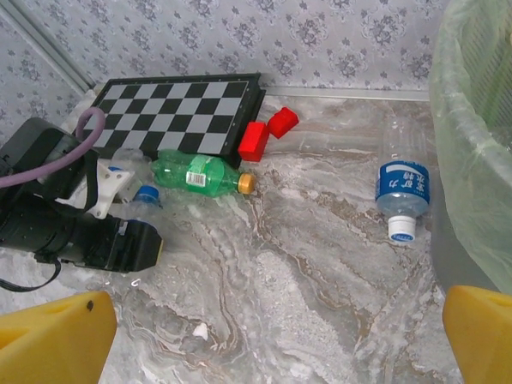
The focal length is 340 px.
If you listed the objects in the order a Hebrew reader scans a line, which comes first, the white cap located at <400, 225> or the green bottle located at <197, 173>? -> the white cap
Which sideways nudge to the green bottle located at <197, 173> is the risky one with the white cap located at <400, 225> nearby, left or right from the camera's view? -> right
